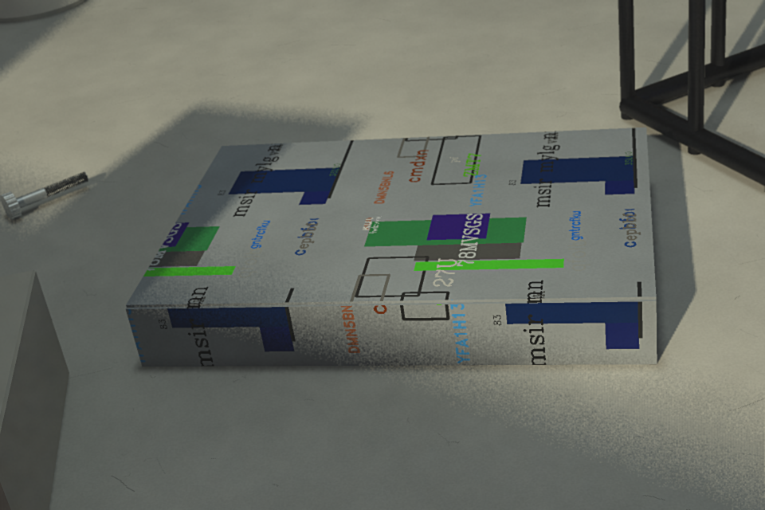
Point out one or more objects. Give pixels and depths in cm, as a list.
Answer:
- book [409, 255]: 40.5 cm

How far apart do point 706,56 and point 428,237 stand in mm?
235

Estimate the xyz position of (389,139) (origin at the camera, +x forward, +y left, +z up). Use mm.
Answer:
(484, -3, 47)

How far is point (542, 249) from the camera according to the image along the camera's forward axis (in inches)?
15.63

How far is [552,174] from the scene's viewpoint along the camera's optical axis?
1.446 ft

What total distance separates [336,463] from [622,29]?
0.248 meters

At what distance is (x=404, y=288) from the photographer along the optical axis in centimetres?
38.8

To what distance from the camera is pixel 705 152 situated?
0.482 meters

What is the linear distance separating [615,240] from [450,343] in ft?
0.216

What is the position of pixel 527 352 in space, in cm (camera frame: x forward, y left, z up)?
(38.3, -4.7, -3.2)

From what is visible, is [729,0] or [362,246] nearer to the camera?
[362,246]

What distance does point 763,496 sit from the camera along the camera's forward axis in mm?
322

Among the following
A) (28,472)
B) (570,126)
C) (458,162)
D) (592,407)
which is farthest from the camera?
(570,126)

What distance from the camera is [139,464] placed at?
1.206 feet

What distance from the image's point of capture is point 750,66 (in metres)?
0.547

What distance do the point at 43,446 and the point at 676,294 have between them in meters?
0.215

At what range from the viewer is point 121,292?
458 millimetres

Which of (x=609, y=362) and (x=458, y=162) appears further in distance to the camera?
(x=458, y=162)
